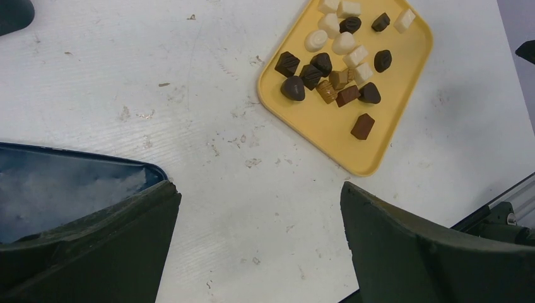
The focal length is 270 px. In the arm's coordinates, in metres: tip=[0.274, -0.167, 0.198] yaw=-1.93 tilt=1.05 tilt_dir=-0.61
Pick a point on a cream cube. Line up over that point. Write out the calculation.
Cream cube: at (351, 59)
Going straight down, the gripper lands at: (201, 185)
Error right in the picture ≈ 0.207 m
Error up in the picture ≈ 0.185 m
Picture right, in the arm's axes = (cos(yaw), sin(yaw)) = (cos(-1.93), sin(-1.93)) = (-0.352, -0.936)
Picture up, in the arm's axes = (-sin(yaw), cos(yaw)) = (0.936, -0.352)
Move = error right * picture right + error up * picture up = 0.207 * (-0.352, -0.936) + 0.185 * (0.936, -0.352) = (0.100, -0.259) m
New position = tip + move = (0.274, -0.167) + (0.100, -0.259) = (0.374, -0.426) m
Length of the move = sqrt(0.100^2 + (-0.259)^2) = 0.278 m
Lined up already (within 0.02 m)? 0.278 >= 0.02, so no
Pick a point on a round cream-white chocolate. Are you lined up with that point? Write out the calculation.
Round cream-white chocolate: at (317, 38)
Going straight down, the gripper lands at: (201, 185)
Error right in the picture ≈ 0.148 m
Error up in the picture ≈ 0.204 m
Picture right, in the arm's axes = (cos(yaw), sin(yaw)) = (cos(-1.93), sin(-1.93)) = (-0.352, -0.936)
Picture up, in the arm's axes = (-sin(yaw), cos(yaw)) = (0.936, -0.352)
Move = error right * picture right + error up * picture up = 0.148 * (-0.352, -0.936) + 0.204 * (0.936, -0.352) = (0.139, -0.210) m
New position = tip + move = (0.274, -0.167) + (0.139, -0.210) = (0.413, -0.377) m
Length of the move = sqrt(0.139^2 + (-0.210)^2) = 0.252 m
Lined up (within 0.02 m)? 0.252 >= 0.02, so no
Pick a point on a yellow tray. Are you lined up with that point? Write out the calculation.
Yellow tray: at (323, 122)
Going straight down, the gripper lands at: (201, 185)
Error right in the picture ≈ 0.168 m
Error up in the picture ≈ 0.090 m
Picture right, in the arm's axes = (cos(yaw), sin(yaw)) = (cos(-1.93), sin(-1.93)) = (-0.352, -0.936)
Picture up, in the arm's axes = (-sin(yaw), cos(yaw)) = (0.936, -0.352)
Move = error right * picture right + error up * picture up = 0.168 * (-0.352, -0.936) + 0.090 * (0.936, -0.352) = (0.025, -0.189) m
New position = tip + move = (0.274, -0.167) + (0.025, -0.189) = (0.299, -0.356) m
Length of the move = sqrt(0.025^2 + (-0.189)^2) = 0.191 m
Lined up (within 0.02 m)? 0.191 >= 0.02, so no
